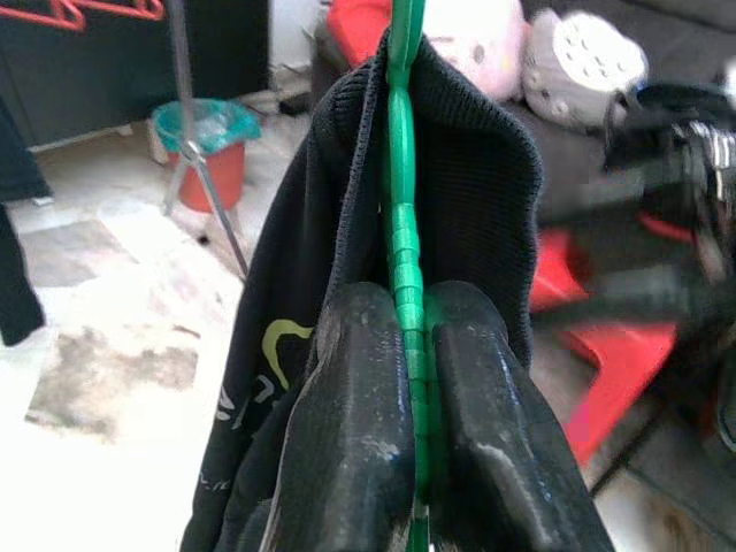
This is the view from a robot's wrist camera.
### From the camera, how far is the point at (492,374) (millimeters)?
Around 62 mm.

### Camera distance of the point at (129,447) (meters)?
0.860 m.

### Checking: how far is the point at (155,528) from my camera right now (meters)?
The camera is 0.778 m from the point at (155,528).

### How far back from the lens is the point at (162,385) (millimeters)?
The depth is 956 mm.

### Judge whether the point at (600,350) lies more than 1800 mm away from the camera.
No.

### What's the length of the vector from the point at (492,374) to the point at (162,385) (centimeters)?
Around 102.5 cm, point to point.

